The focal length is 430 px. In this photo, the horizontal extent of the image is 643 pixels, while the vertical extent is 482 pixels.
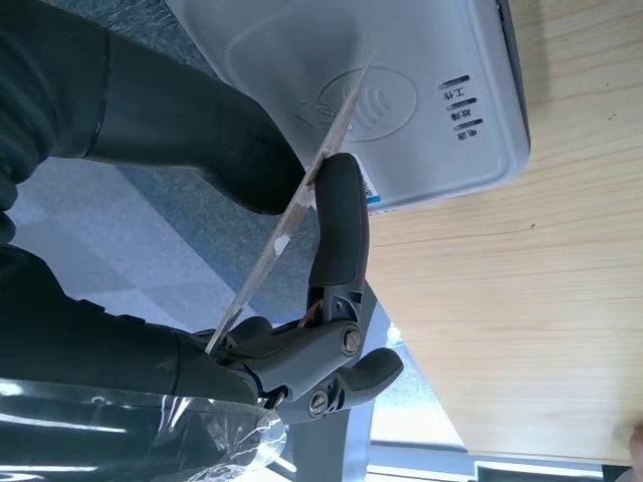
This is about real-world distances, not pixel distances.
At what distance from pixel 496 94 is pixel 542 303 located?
0.173m

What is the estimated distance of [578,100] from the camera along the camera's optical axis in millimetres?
165

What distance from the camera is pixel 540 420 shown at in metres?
0.402

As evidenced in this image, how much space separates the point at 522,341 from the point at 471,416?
0.522 feet

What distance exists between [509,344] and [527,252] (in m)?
0.104

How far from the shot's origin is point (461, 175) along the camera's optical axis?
0.160m

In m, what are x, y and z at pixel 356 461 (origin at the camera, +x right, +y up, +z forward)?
(0.097, -0.619, 1.202)

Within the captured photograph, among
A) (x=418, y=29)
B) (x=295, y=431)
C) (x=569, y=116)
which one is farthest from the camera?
(x=295, y=431)

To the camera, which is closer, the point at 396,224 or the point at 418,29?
the point at 418,29

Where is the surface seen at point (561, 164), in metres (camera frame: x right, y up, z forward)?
(0.103, 0.033, 0.187)

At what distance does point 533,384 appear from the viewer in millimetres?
347

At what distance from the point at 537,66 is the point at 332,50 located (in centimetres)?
7.9

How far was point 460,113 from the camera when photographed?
0.464ft

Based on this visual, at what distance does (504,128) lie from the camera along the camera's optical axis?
5.61 inches

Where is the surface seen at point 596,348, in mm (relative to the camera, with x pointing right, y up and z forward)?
(185, -73, 291)

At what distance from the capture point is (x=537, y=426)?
41.5cm

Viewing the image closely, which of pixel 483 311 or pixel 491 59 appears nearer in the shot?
pixel 491 59

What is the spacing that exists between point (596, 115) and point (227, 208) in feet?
4.654

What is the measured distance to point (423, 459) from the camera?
11.238ft

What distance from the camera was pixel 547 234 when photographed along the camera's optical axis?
0.219m

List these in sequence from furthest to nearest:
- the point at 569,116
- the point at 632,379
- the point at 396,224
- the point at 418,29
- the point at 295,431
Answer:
the point at 295,431 > the point at 632,379 > the point at 396,224 > the point at 569,116 > the point at 418,29

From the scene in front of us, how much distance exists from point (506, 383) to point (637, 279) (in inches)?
6.13
